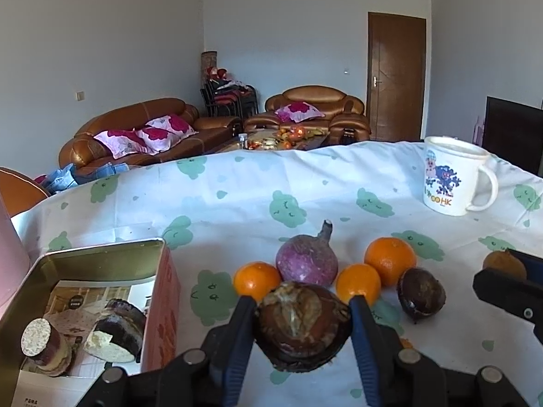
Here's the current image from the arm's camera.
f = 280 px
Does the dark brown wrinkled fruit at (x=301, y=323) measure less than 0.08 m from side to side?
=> Yes.
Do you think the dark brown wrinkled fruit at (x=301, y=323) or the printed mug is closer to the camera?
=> The dark brown wrinkled fruit.
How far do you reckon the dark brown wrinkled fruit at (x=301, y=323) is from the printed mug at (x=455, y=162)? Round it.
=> 0.32 m.
